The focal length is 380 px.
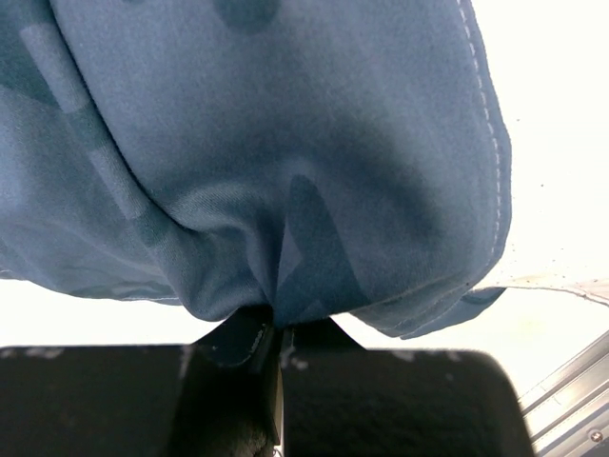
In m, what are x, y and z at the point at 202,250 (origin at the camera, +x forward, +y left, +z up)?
(0.114, 0.031, -0.006)

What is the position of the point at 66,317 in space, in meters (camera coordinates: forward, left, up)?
(0.300, 0.195, -0.069)

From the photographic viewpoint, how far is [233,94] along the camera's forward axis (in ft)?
0.289

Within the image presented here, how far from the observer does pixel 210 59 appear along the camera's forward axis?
3.30 inches

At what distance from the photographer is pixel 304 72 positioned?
8.6cm

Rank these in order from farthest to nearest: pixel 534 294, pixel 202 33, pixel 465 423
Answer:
pixel 534 294 > pixel 202 33 > pixel 465 423

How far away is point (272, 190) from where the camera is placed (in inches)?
4.01

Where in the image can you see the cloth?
(309, 252)

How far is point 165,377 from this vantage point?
0.032 m

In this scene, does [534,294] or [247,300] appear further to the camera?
[534,294]

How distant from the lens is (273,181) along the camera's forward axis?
0.331 ft

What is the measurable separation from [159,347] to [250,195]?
0.237 feet

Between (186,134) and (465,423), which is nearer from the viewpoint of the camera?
(465,423)

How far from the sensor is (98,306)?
0.297 meters

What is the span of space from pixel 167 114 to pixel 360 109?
4.6cm

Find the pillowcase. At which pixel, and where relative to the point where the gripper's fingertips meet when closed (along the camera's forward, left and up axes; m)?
[286, 143], offset (-0.053, 0.000, 0.040)

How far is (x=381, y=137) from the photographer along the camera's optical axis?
0.095m

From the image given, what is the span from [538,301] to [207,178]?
29.9 cm
